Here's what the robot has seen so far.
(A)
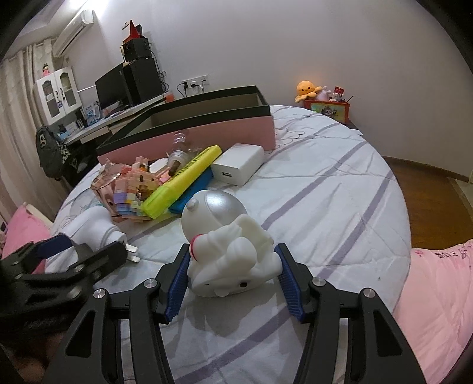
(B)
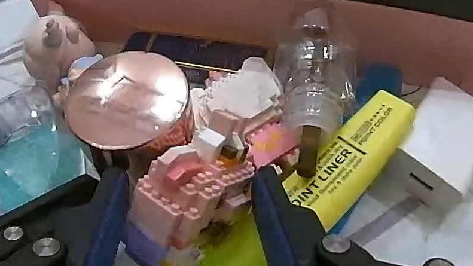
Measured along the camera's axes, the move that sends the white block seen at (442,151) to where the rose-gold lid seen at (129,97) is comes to 12.3 cm to the left, 2.3 cm up and 0.3 cm forward.
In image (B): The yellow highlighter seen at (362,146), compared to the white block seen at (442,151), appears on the left side in the image.
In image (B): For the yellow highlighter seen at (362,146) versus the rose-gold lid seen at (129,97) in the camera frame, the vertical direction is down.
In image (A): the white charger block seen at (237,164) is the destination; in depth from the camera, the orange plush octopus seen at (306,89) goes closer
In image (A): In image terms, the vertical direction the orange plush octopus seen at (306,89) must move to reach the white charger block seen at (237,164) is down.
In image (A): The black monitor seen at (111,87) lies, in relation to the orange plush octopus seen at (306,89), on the left side of it in the image.
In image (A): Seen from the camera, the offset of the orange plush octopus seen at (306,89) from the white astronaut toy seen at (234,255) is 49.2 cm to the right, 77.9 cm up and 90.5 cm forward.
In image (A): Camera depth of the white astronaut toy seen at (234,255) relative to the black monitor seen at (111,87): closer.
